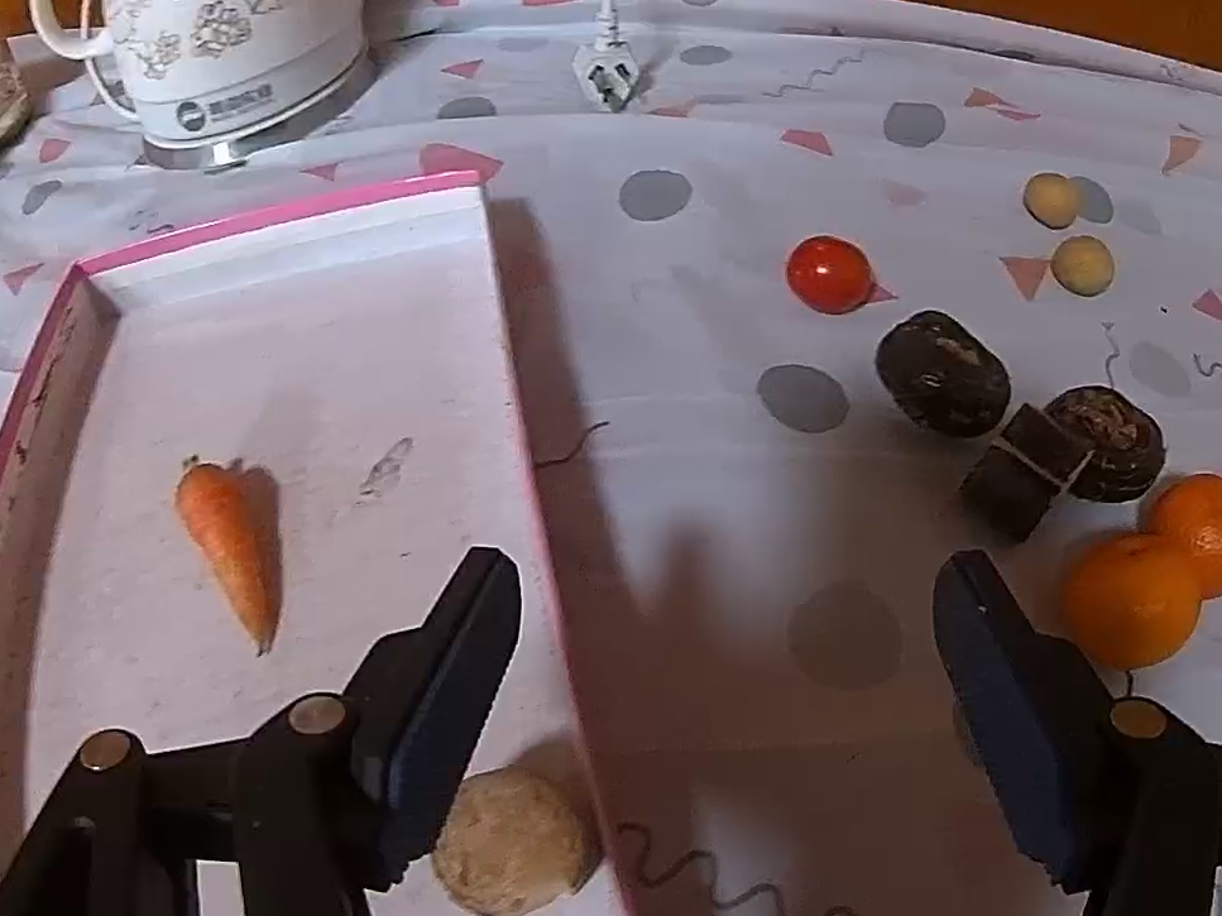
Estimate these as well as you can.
Prompt: Check which of the red tomato and the carrot is farther from the camera.
Response: The red tomato.

Prompt: How wide is the red tomato, so I know how far to open the claw? (in millimeters)
Response: Around 32 mm.

